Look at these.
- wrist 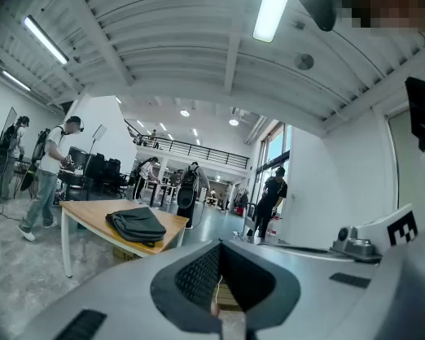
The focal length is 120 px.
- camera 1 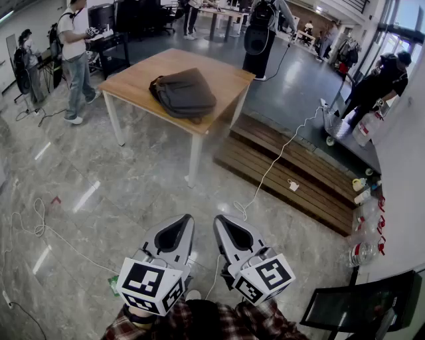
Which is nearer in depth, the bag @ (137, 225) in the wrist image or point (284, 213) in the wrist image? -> The bag @ (137, 225) in the wrist image sits closer.
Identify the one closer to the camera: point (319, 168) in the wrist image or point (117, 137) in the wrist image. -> That would be point (319, 168) in the wrist image.
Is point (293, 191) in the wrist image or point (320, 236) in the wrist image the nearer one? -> Looks like point (320, 236) in the wrist image.
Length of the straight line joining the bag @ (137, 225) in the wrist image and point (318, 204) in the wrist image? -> Roughly 8.6 ft in a straight line.
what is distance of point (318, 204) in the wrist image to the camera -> Roughly 5.6 ft from the viewpoint.
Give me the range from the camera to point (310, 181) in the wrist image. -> About 6.8 ft from the camera.
